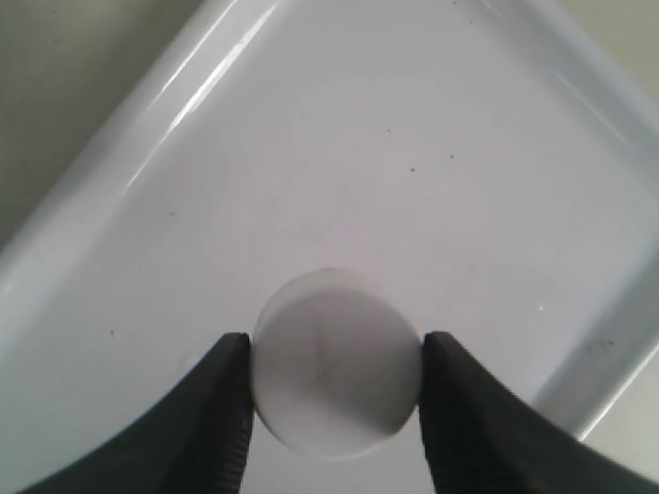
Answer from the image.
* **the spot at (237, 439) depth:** 0.10 m
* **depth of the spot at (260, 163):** 0.17 m
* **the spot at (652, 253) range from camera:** 0.19 m
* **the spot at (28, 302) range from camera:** 0.17 m
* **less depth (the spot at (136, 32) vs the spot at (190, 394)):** The spot at (190, 394)
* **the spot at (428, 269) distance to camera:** 0.18 m
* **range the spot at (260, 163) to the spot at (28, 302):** 0.08 m
